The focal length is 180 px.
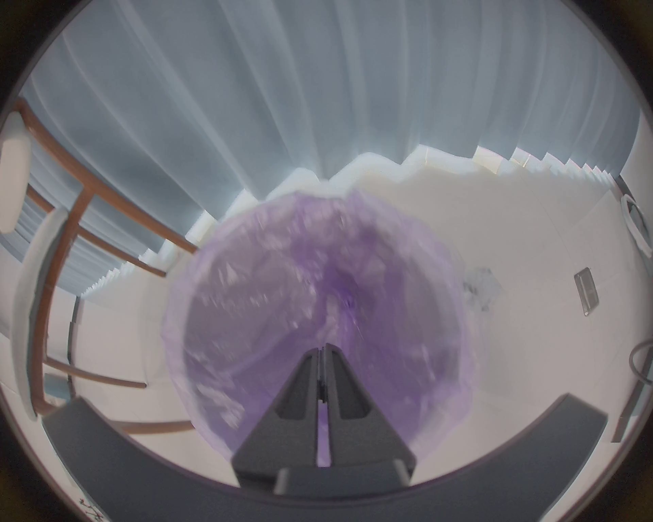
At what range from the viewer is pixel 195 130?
0.313 meters

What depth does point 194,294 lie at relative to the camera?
0.132 meters

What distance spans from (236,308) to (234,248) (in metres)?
0.057

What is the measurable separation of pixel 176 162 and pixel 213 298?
1.448 ft

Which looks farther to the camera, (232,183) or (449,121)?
(232,183)

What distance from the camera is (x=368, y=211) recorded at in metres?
0.125

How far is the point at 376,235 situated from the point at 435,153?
54.2cm

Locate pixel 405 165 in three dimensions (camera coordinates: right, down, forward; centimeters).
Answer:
(23.9, -29.0, 46.3)

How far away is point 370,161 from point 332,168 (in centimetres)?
14.3

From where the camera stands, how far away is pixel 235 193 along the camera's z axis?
1.690 feet

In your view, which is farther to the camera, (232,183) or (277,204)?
(232,183)

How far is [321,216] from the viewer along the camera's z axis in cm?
14.6

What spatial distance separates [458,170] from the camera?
0.406 m

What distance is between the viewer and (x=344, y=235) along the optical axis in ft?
0.482

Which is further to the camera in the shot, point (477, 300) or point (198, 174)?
point (198, 174)

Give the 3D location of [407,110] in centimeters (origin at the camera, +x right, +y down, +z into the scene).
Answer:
(17.8, -33.0, 28.9)

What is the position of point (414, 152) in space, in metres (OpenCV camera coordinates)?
(0.264, -0.325, 0.441)

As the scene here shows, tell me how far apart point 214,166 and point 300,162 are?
0.818ft

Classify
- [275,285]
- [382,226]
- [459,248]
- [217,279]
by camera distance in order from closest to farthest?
[382,226]
[217,279]
[275,285]
[459,248]

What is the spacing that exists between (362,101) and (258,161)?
11.76 inches

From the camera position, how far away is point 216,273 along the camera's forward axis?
0.473 feet

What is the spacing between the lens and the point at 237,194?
0.525 metres

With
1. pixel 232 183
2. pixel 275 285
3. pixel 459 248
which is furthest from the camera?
pixel 232 183
